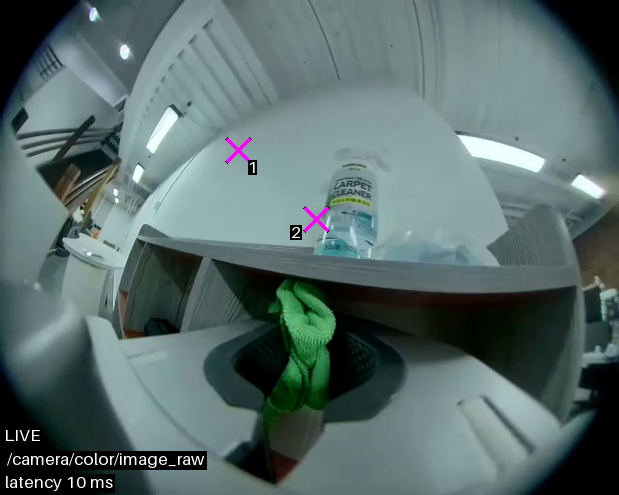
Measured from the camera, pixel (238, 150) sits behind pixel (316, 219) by 352 millimeters.
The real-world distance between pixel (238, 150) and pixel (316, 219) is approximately 648 millimeters.
